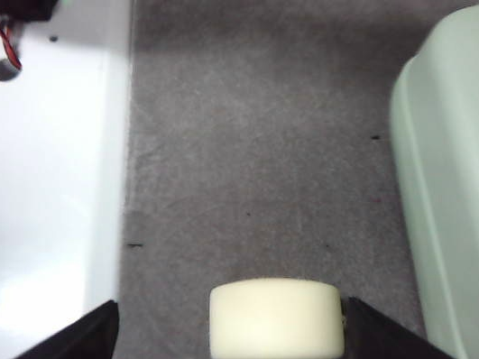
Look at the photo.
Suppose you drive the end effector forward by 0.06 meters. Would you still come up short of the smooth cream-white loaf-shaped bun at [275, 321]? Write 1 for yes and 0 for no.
0

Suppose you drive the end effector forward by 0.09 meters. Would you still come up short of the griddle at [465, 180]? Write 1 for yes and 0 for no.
0

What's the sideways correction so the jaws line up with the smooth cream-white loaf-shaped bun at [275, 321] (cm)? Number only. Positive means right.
+1.8

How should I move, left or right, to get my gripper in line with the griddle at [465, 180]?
right

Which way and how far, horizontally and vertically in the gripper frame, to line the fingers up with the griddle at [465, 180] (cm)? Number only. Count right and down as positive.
+8.3, -3.0

